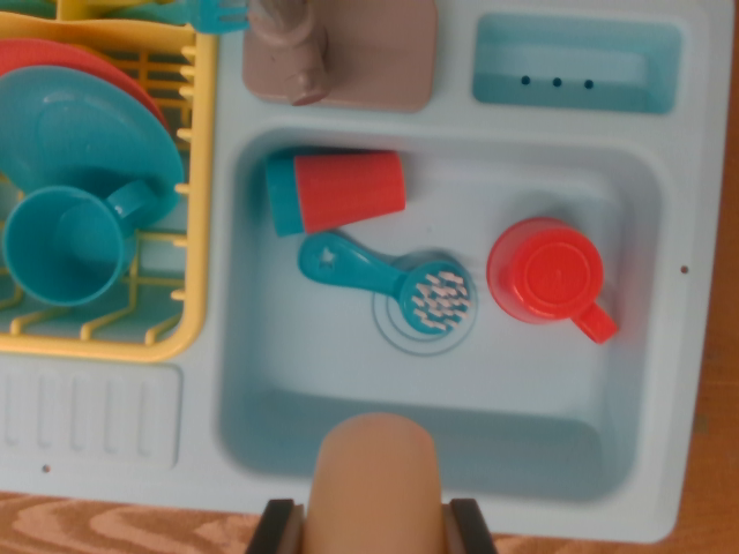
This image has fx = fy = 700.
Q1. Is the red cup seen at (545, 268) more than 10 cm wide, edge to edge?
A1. no

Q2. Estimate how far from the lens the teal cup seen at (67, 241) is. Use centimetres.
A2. 38.0 cm

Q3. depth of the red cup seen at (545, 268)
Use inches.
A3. 13.6 in

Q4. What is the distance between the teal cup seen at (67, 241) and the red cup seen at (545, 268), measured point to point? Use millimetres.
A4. 251 mm

